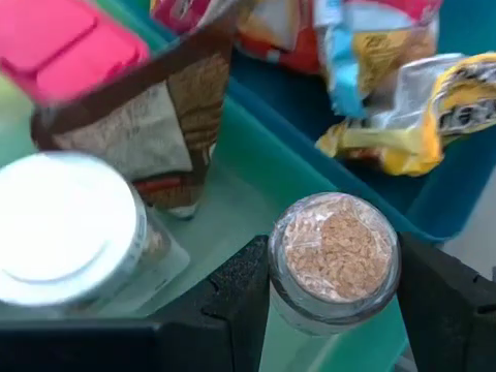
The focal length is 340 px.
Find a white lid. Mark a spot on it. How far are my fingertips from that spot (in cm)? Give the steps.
Where the fingertips would meet: at (329, 247), depth ~ 11.0 cm
White lid: at (51, 211), depth ~ 9.9 cm
Ahead = object depth - fingertip depth = 9.9 - 11.0 = -1.1 cm
Right of the fingertips ~ -8.4 cm
Down from the fingertips ~ -1.2 cm
Straight-line distance = sqrt(ahead**2 + right**2 + down**2) = sqrt((-1.1)**2 + (-8.4)**2 + (-1.2)**2) = 8.6 cm
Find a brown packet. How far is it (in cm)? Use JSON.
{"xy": [115, 130], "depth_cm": 11.9}
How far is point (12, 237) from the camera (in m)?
0.10
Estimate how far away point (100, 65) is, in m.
0.13
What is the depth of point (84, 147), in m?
0.12
